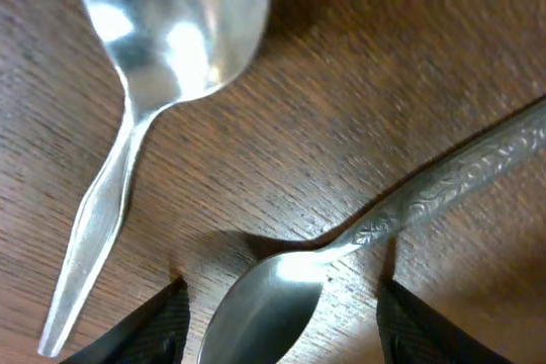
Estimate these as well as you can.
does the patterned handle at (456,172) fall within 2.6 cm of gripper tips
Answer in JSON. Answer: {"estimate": false}
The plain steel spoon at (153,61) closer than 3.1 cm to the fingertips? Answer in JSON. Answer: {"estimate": false}
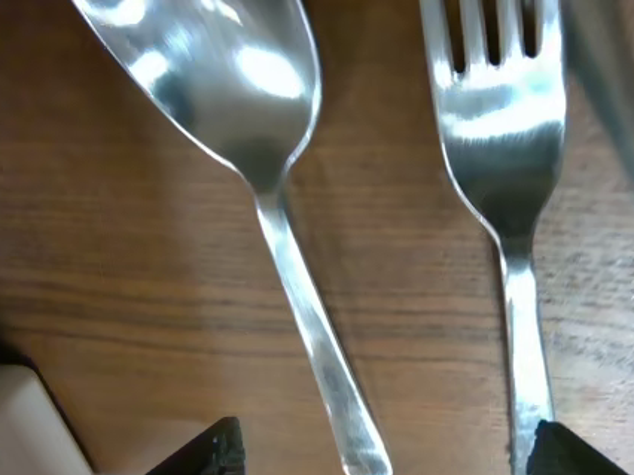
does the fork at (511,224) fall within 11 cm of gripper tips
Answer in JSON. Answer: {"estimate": true}
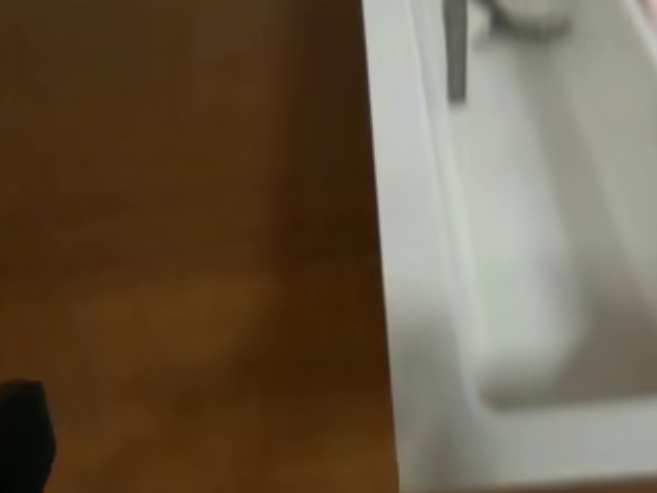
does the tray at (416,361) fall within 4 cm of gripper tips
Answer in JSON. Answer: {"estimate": false}
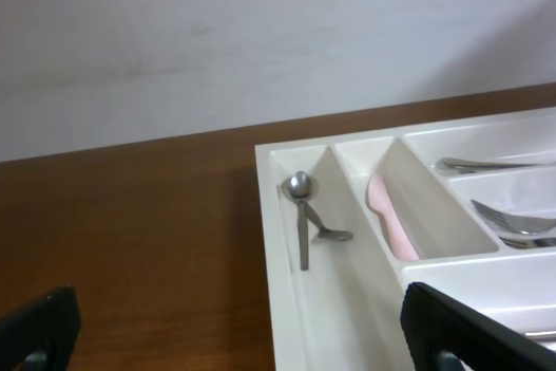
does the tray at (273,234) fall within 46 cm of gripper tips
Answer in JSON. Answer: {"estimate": true}
